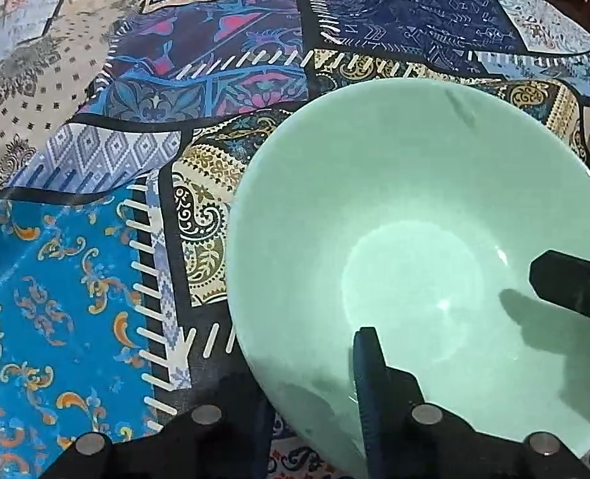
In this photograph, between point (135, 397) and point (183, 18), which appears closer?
point (135, 397)

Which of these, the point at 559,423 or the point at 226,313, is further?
the point at 226,313

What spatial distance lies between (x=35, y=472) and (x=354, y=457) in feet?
0.462

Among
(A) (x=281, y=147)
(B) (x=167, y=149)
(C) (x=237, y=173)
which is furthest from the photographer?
(B) (x=167, y=149)

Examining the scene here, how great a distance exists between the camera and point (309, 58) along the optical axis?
0.752ft

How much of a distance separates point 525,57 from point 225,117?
0.906 feet

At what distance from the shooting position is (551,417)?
10.6cm

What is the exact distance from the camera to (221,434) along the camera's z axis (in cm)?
7.5

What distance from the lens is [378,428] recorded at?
0.244ft

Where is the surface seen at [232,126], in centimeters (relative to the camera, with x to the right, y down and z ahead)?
(-3.2, -5.7, 19.0)

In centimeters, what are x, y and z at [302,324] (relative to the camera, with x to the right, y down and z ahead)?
(0.2, 2.7, 12.3)

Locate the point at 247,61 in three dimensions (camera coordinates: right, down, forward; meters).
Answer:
(-0.031, -0.113, 0.228)

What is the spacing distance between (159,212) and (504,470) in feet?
0.535

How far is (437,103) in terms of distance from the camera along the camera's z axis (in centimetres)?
14.0

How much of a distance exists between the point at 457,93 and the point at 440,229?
0.190 feet

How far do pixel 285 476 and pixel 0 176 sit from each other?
0.351 meters

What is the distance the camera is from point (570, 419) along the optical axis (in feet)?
0.326

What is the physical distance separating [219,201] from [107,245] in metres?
0.059

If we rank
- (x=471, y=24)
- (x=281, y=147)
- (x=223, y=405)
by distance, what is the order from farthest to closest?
(x=471, y=24)
(x=281, y=147)
(x=223, y=405)

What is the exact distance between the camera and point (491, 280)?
15.0cm

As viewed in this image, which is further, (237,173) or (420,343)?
(237,173)

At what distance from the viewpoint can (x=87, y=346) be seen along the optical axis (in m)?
0.150

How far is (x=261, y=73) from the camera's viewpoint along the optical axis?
0.222 m
